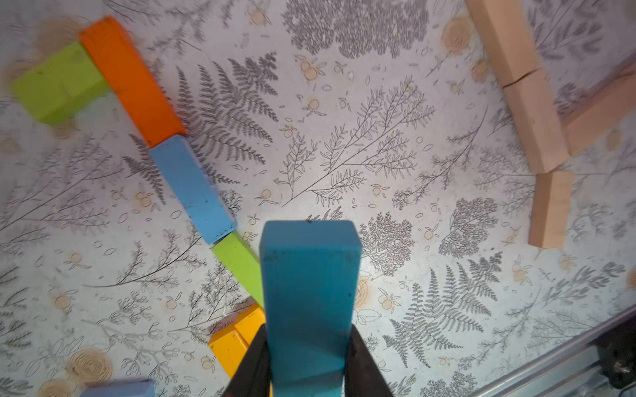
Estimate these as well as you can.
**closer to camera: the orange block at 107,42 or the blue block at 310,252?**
blue block

